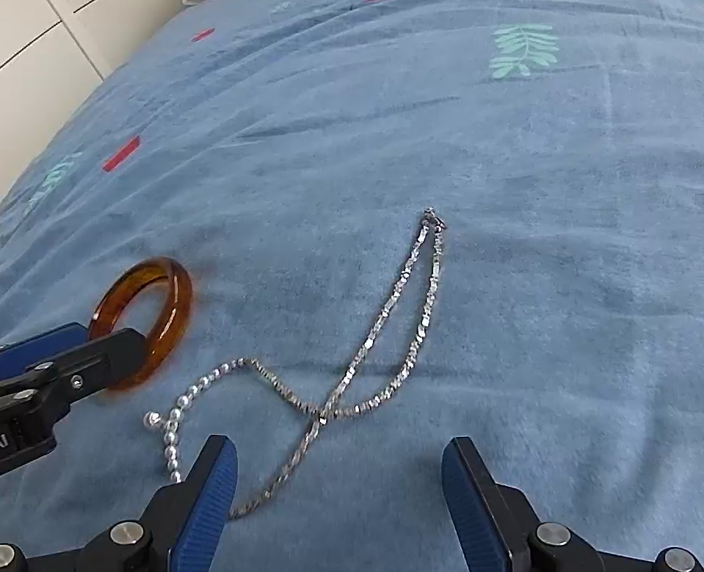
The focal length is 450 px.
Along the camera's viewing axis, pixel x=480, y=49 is 28.1 cm out.
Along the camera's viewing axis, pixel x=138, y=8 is 131.7 cm out.
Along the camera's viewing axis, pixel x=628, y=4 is 28.8 cm out.
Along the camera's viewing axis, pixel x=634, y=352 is 12.4 cm out.
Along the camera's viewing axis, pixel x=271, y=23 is 50.8 cm out.
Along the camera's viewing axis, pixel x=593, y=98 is 21.0 cm out.
